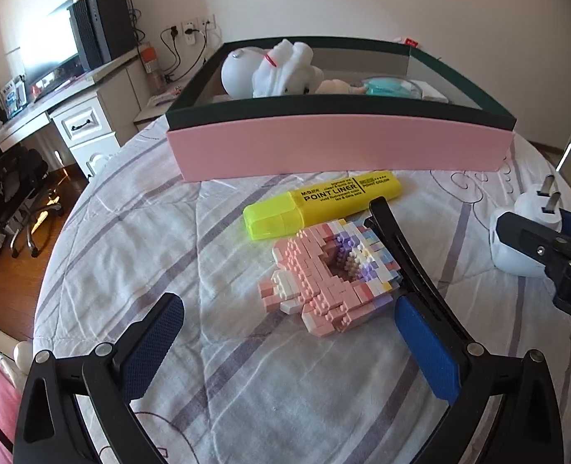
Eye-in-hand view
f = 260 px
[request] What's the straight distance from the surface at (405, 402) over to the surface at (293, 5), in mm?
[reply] 1401 mm
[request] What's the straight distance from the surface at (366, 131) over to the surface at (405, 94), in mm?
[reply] 106 mm
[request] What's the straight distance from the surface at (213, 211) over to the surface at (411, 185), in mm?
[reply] 140 mm
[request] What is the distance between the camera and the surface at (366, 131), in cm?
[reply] 15.4 cm
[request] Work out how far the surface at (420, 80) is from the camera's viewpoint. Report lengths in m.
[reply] 0.280 m
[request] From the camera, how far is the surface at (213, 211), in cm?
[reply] 16.1 cm
